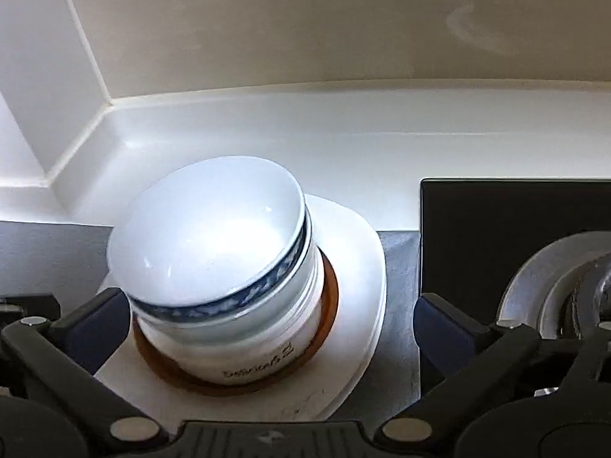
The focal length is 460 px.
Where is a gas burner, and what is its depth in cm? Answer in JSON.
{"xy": [591, 279], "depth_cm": 24.5}
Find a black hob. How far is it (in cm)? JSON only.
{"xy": [481, 229], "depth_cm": 34.6}
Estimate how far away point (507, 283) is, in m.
0.303
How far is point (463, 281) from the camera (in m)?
0.314
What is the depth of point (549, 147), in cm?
40.3
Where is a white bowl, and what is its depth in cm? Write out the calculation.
Position in the image: (164, 246)
Opposite edges: (112, 273), (301, 190)
Apparent span = √((301 − 112)² + (273 − 190)²) = 206 px
Real span ≈ 11.4 cm
Distance from the camera = focal length × real span / apparent span = 460 × 11.4 / 206 = 25.5 cm
